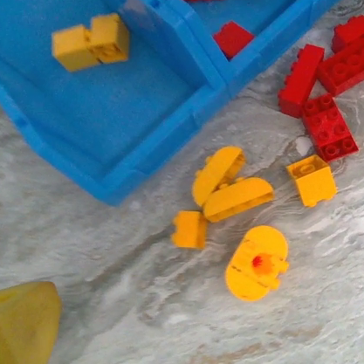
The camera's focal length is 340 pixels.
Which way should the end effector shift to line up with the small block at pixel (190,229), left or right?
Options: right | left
left
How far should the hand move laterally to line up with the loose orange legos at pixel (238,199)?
0.010 m right
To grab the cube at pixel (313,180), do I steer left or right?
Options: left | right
right
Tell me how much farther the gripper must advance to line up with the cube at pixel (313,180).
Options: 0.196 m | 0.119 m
0.196 m
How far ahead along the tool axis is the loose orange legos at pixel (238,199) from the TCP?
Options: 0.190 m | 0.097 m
0.190 m
